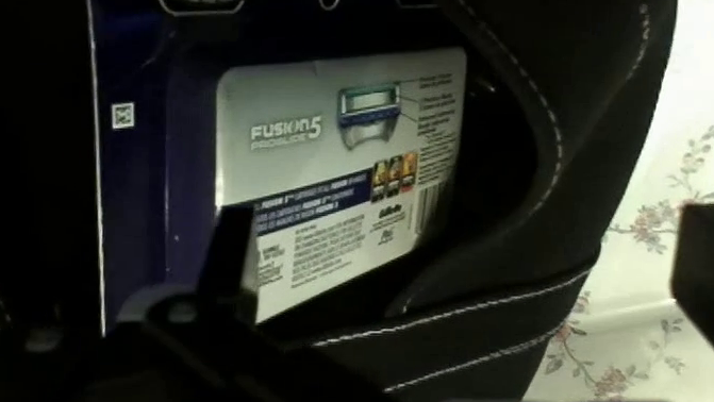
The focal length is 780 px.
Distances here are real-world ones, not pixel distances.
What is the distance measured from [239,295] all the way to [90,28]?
11.3 cm

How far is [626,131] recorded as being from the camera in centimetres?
37.7

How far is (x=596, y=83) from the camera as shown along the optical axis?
0.289 m

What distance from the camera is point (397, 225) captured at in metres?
0.310

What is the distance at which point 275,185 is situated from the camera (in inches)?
9.64

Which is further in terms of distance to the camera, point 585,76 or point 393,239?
point 393,239

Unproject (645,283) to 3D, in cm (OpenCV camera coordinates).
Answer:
(18.4, 5.2, 51.5)

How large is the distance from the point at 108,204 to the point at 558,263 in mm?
230

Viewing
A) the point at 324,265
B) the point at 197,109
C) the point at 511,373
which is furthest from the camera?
the point at 511,373

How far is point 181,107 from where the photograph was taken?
22.2cm

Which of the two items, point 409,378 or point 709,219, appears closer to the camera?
point 709,219

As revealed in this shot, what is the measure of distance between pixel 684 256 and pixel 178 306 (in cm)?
10.1

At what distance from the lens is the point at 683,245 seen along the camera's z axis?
0.162 metres

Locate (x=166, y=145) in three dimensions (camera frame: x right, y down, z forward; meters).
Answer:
(-0.056, -0.016, 0.225)

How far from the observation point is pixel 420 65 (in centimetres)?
30.2

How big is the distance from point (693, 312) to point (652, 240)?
0.366m

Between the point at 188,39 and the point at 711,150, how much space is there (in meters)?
0.361

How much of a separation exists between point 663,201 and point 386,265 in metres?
0.239

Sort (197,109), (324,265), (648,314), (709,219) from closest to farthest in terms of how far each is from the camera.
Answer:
(709,219), (197,109), (324,265), (648,314)

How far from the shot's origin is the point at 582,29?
29.3 cm

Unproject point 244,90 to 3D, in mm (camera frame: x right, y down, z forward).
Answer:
(-33, -33, 227)

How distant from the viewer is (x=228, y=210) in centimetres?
15.3

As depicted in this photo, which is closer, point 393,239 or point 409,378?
point 393,239
